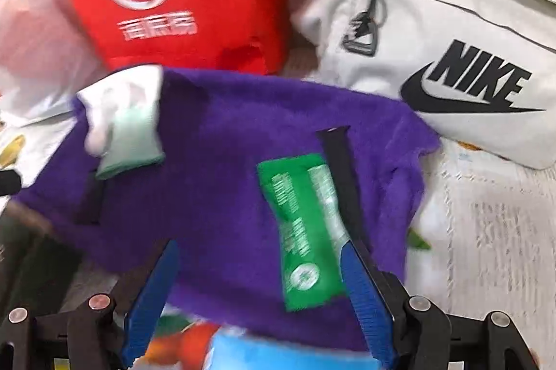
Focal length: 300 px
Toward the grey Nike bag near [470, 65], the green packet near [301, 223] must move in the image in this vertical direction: up.
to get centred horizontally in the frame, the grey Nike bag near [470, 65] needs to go left.
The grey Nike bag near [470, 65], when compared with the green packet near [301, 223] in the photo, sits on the right.
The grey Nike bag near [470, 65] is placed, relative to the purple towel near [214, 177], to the right in this shot.
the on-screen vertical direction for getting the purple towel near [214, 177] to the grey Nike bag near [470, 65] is up
